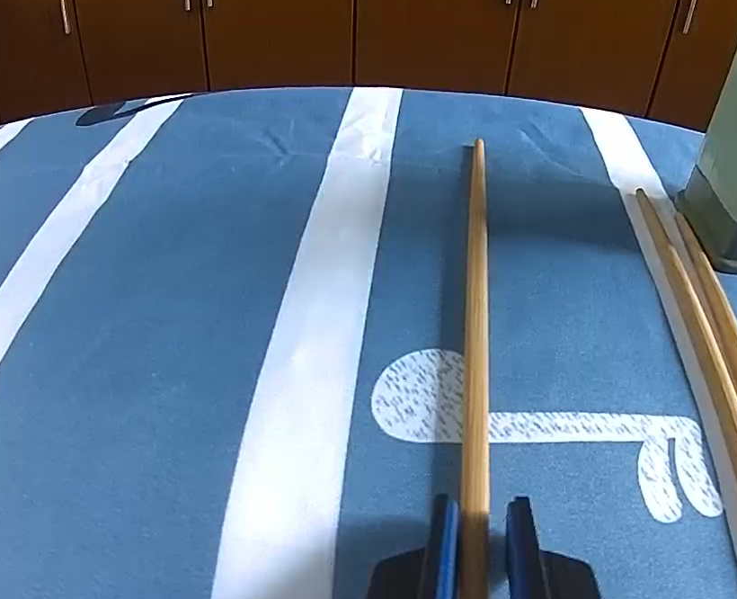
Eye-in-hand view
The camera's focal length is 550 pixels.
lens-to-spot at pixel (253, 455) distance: 141 mm
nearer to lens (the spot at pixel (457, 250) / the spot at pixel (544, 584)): the spot at pixel (544, 584)
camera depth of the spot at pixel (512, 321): 175 mm
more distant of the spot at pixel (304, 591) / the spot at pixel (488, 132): the spot at pixel (488, 132)
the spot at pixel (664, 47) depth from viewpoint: 1146 mm
